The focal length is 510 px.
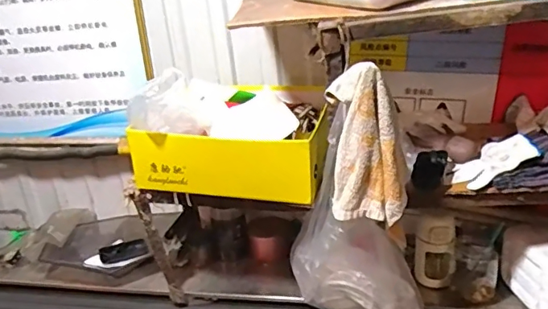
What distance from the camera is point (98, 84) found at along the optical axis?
1205 millimetres

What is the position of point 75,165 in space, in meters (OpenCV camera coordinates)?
(-0.507, 0.028, 1.282)

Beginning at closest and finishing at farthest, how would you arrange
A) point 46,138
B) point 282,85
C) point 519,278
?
1. point 519,278
2. point 282,85
3. point 46,138

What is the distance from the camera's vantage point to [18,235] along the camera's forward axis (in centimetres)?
134.6

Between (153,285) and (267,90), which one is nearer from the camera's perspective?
(267,90)

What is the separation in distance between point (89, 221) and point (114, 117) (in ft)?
0.904

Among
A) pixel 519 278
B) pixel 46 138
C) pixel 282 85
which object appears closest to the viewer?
pixel 519 278

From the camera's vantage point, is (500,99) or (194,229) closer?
(500,99)

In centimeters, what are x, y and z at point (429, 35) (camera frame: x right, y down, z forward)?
(30.4, -23.4, 102.0)

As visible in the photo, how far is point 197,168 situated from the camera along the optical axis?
0.893m

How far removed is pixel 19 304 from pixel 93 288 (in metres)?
0.167

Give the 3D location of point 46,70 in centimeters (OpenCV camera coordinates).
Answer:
(-55.0, -20.3, 120.6)

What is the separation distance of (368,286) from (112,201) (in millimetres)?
766

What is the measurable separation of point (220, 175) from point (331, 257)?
0.235 m

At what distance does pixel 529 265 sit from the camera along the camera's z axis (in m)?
0.928

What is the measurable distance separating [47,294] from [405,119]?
0.883 metres

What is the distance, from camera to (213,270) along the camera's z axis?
3.912 feet

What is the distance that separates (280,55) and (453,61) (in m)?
0.346

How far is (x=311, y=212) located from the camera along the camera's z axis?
2.926ft

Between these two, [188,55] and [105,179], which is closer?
[188,55]

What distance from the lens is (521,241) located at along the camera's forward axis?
993mm

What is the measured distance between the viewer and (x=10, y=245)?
130.5 cm

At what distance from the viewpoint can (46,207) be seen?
1367 mm
